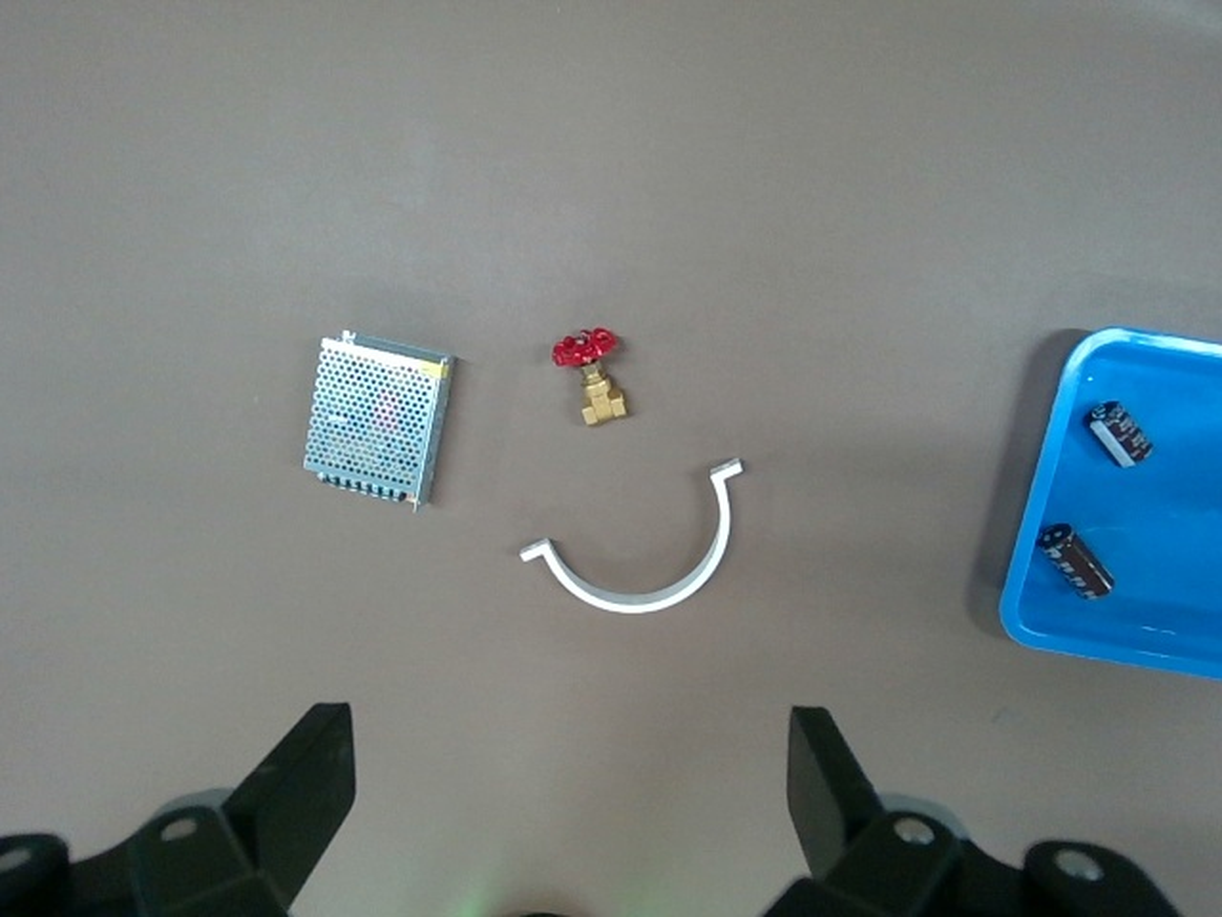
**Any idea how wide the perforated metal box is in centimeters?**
Roughly 10.6 cm.

